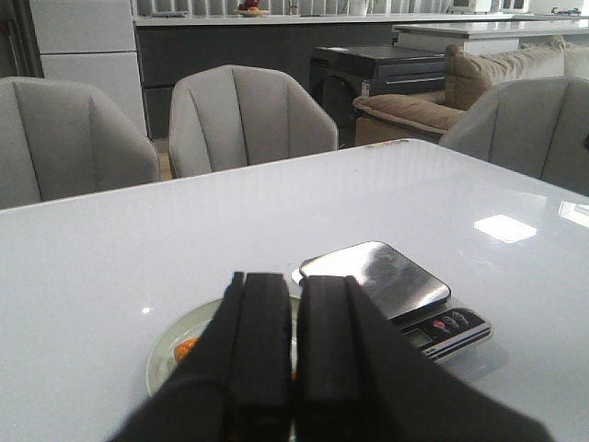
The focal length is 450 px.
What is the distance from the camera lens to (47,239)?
68.9 cm

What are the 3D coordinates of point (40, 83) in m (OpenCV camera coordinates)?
(-0.584, -0.269, 1.045)

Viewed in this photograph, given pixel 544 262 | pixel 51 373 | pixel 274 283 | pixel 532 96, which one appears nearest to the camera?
pixel 274 283

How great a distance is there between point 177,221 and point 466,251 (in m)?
0.457

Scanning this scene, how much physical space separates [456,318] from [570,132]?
852 millimetres

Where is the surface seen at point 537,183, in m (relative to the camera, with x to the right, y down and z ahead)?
(0.487, -0.034, 0.917)

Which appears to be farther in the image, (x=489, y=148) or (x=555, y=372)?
(x=489, y=148)

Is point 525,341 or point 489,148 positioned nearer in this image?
point 525,341

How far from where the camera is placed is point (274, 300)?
0.331 ft

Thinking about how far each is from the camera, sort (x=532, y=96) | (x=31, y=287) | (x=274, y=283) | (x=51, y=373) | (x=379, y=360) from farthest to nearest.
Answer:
1. (x=532, y=96)
2. (x=31, y=287)
3. (x=51, y=373)
4. (x=274, y=283)
5. (x=379, y=360)

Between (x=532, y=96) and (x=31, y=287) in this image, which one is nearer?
(x=31, y=287)

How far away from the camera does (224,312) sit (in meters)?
0.095

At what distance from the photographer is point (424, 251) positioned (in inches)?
26.32

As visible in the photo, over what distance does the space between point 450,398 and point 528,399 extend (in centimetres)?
43.9

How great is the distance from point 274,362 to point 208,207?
734mm

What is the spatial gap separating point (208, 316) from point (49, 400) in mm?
163

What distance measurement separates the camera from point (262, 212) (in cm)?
78.2

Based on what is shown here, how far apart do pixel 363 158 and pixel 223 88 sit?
0.463 meters

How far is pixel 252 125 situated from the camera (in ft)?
4.227

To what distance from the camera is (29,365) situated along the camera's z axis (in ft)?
1.501

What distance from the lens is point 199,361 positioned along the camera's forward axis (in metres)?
0.078

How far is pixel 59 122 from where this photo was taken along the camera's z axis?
41.02 inches

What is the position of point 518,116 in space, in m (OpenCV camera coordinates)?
(0.560, -0.211, 1.141)
